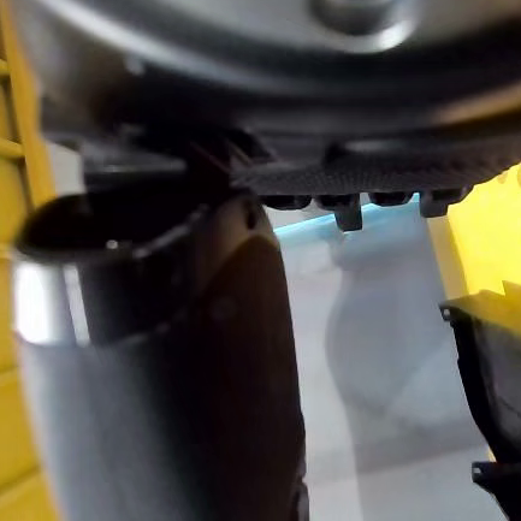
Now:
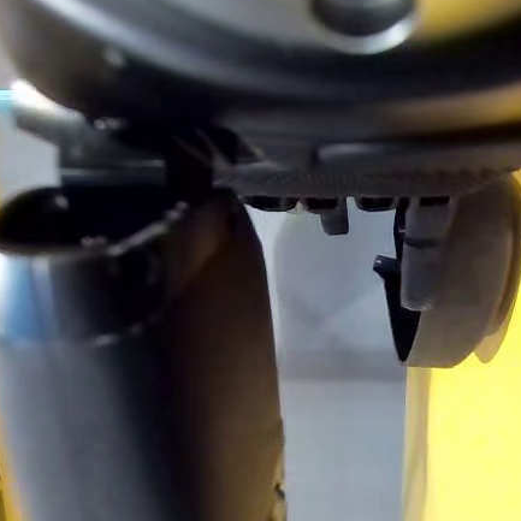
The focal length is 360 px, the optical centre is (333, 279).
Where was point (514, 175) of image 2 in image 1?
[518, 336]
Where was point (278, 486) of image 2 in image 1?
on the gripper
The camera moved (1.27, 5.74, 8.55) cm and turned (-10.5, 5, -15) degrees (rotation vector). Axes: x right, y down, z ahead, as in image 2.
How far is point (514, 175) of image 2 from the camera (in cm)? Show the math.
In image 1: (518, 336)
Lens distortion: small
With the camera's turn undone = (518, 336) rotated by (10.5, -5, 15) degrees = (465, 309)
Parallax in y = 309 − 175 = 134 px
Pixels from centre = 309 − 279 = 30 px
Depth = (focal length × move down − pixels from centre × move ahead) ÷ parallax = (360 × 5.74 − 30 × 8.55) ÷ 134 = (2066.4 − 256.5) ÷ 134 = 1809.9 ÷ 134 = 13.5 cm
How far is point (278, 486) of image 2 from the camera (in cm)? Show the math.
In image 1: it moves with the camera, so can't triangulate
Depth ≈ 8.6 cm
